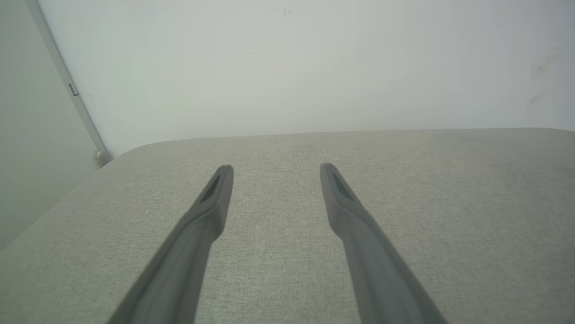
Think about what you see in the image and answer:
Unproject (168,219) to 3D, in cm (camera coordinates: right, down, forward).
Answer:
(-15.2, 8.3, 28.0)

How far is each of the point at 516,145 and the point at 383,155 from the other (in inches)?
10.82

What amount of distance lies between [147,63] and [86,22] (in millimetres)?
184

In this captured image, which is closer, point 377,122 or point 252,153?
point 252,153

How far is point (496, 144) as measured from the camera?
40.3 cm

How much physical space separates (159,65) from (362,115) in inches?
24.14

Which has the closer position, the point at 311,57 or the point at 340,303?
the point at 340,303

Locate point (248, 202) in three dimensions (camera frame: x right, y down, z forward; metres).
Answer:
(-0.052, 0.064, 0.295)

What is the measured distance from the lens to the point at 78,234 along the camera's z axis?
269mm

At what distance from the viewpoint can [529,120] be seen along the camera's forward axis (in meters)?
0.66

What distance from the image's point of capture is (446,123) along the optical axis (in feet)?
2.22

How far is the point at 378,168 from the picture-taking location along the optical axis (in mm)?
347

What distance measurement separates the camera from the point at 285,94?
0.65m

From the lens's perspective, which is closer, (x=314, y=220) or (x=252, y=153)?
(x=314, y=220)

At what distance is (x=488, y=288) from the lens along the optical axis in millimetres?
190

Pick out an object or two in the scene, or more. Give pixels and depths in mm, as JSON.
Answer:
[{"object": "wall trim strip", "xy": [68, 84], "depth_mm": 636}]

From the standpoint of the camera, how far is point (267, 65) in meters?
0.61

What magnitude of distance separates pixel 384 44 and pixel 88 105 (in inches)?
36.34
